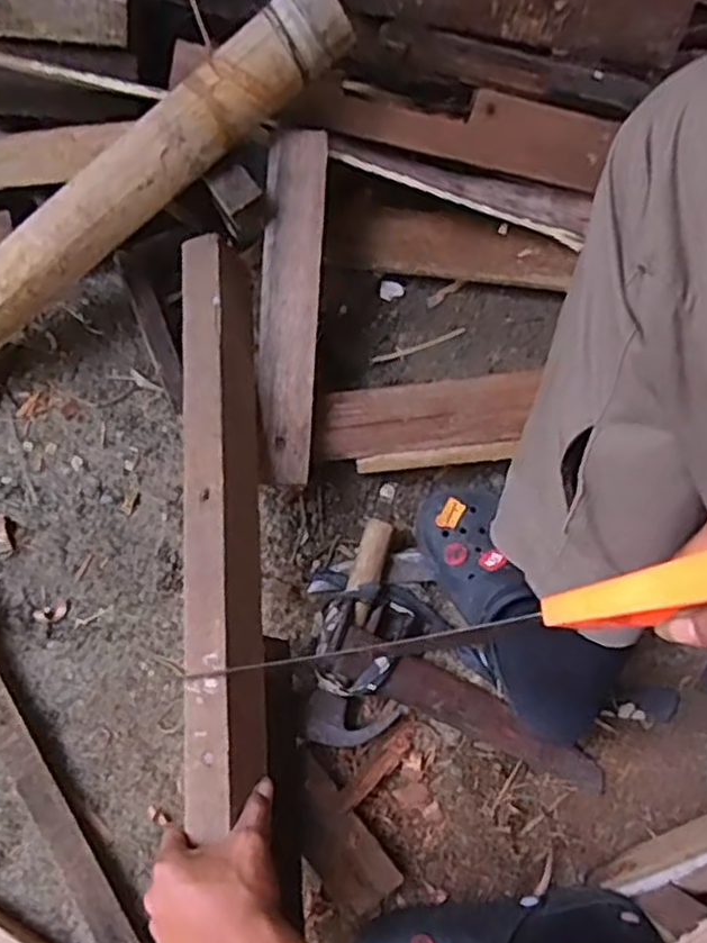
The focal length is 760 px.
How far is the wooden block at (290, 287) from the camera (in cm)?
69.0
